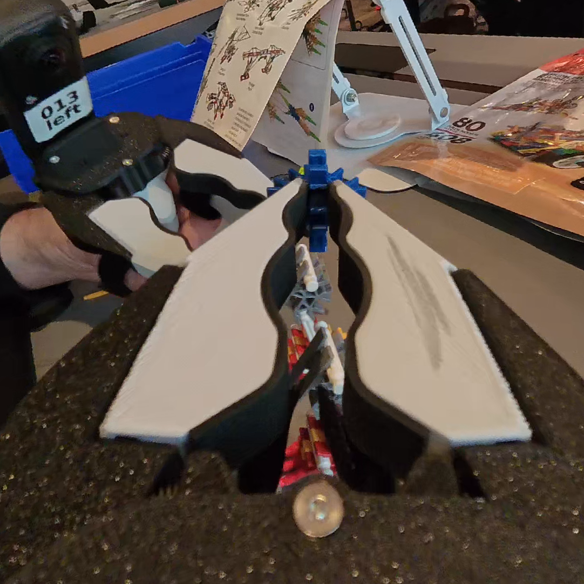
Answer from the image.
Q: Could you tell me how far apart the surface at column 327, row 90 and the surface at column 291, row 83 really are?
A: The distance is about 0.054 m.
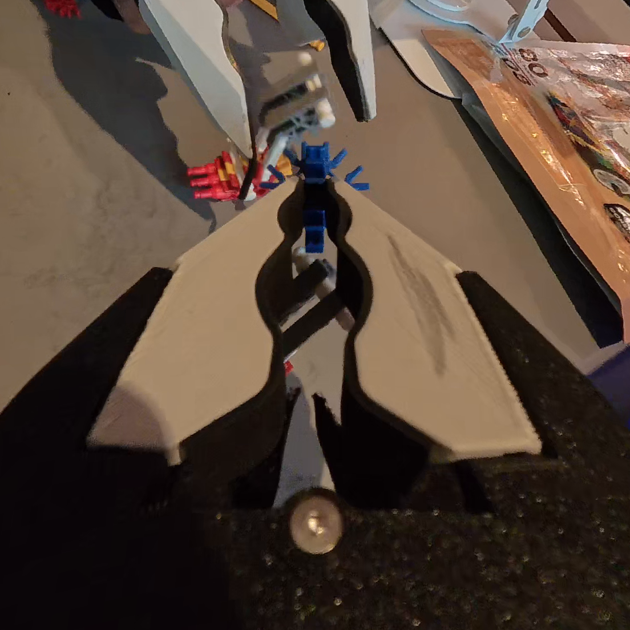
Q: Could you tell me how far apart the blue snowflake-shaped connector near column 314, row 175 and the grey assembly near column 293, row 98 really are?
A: The distance is about 0.030 m.
